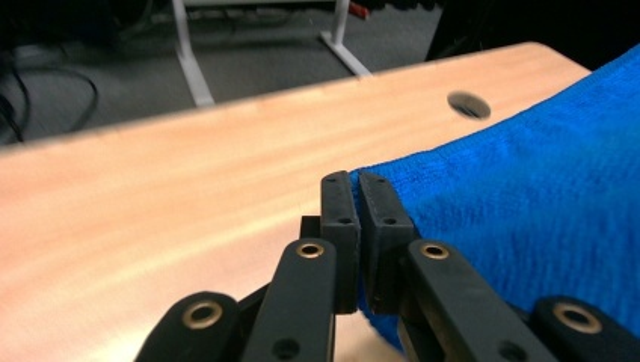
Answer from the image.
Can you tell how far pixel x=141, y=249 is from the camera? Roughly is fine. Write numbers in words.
Two hundred three millimetres

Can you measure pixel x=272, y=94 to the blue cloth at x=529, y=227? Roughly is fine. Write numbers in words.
One thousand three hundred twenty-one millimetres

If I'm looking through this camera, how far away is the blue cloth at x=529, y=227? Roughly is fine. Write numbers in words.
One hundred fourteen millimetres

